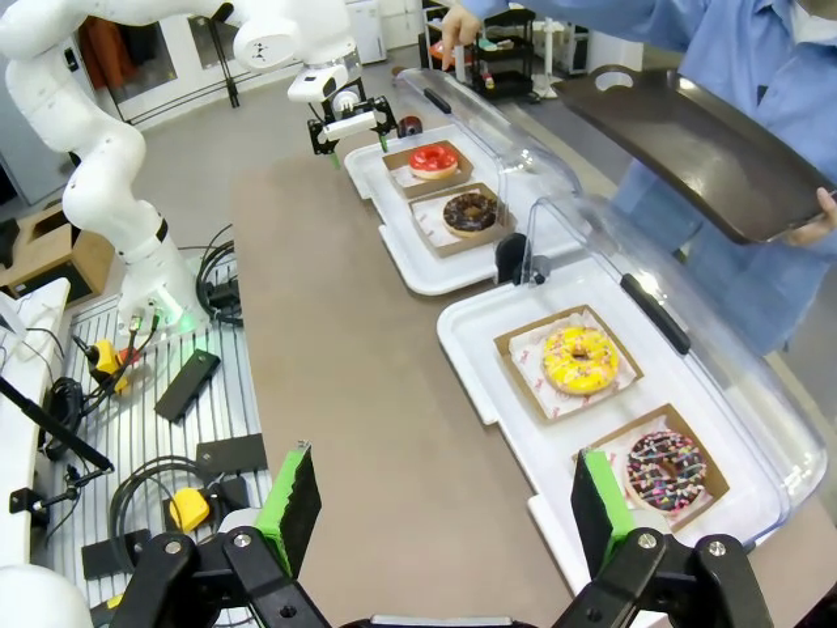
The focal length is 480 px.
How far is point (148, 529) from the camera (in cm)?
62.1
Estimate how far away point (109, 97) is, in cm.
305.1
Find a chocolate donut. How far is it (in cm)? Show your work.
Position in the image: (468, 212)
Edge pixels: (445, 222), (496, 205)
Size in pixels = sqrt((496 - 445)^2 + (222 - 205)^2) = 54 px
True size: about 8.9 cm
Depth = focal length * true size / size in pixels = 480 * 8.9 / 54 = 79.1 cm
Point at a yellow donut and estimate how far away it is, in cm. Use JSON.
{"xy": [580, 356], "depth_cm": 55.1}
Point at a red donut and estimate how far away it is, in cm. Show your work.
Position in the image: (432, 162)
Edge pixels: (409, 162), (457, 162)
Size in pixels = 457 - 409 = 48 px
True size: about 8.9 cm
Depth = focal length * true size / size in pixels = 480 * 8.9 / 48 = 89.0 cm
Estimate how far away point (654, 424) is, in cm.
48.7
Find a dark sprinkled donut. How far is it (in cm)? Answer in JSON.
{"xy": [667, 467], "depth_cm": 43.9}
